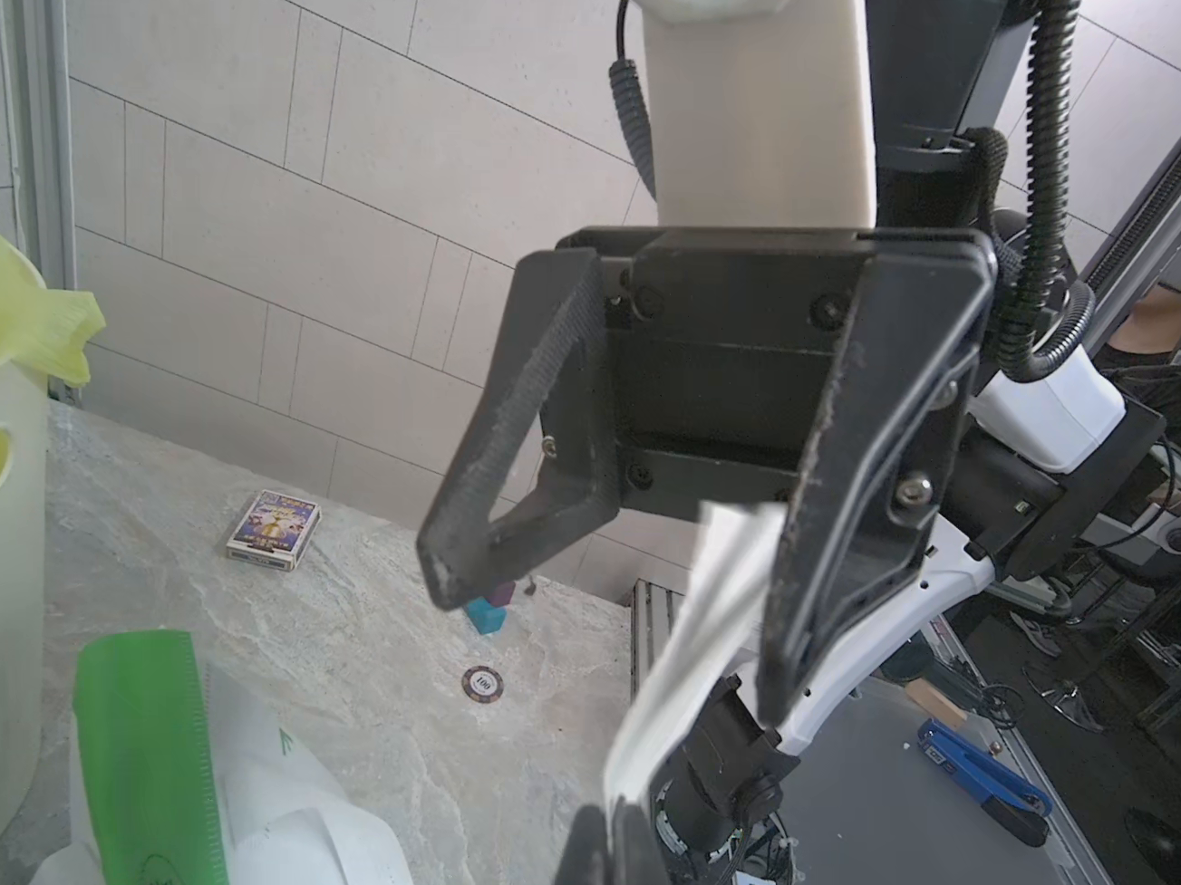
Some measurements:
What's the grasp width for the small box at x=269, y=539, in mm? 67
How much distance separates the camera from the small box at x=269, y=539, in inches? 23.5
